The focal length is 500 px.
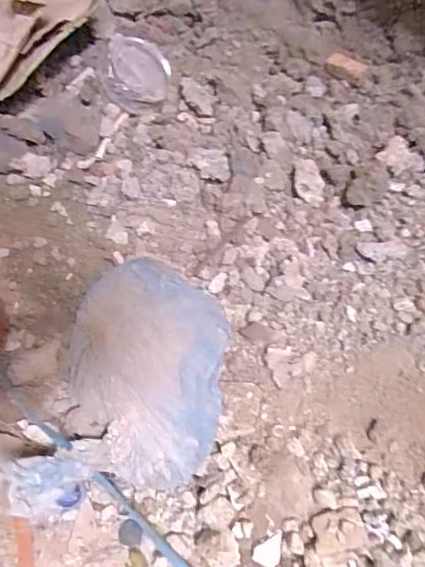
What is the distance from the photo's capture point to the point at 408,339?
518 mm

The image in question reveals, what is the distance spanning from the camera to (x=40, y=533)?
0.48 m

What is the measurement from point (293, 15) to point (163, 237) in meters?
0.36

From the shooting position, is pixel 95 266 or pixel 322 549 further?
pixel 95 266

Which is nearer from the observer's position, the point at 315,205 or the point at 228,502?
the point at 228,502

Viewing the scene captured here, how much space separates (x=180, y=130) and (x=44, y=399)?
36.9 cm

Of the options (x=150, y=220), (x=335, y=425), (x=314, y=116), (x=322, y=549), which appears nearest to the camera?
(x=322, y=549)

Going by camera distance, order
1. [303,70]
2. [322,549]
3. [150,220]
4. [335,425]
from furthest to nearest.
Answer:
[303,70]
[150,220]
[335,425]
[322,549]

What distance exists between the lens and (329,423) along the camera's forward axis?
504mm

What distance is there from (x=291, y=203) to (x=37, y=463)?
390mm

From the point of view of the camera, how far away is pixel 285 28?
713 mm

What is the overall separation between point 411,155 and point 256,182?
0.18m

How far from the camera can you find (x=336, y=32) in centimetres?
68.2

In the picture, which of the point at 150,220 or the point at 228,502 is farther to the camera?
the point at 150,220

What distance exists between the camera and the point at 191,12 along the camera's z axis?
769 mm

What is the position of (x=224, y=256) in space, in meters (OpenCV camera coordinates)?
(0.012, -0.026, 0.535)

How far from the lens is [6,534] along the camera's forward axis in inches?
19.25

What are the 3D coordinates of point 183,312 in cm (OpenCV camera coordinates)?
(-2.6, 2.7, 44.1)

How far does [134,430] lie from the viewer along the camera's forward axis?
0.46 meters

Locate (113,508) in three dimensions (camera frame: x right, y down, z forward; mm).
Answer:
(-100, 228, 486)

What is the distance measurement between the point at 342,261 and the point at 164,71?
323mm

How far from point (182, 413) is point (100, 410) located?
4.07 inches

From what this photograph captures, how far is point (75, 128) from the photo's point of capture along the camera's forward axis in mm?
650
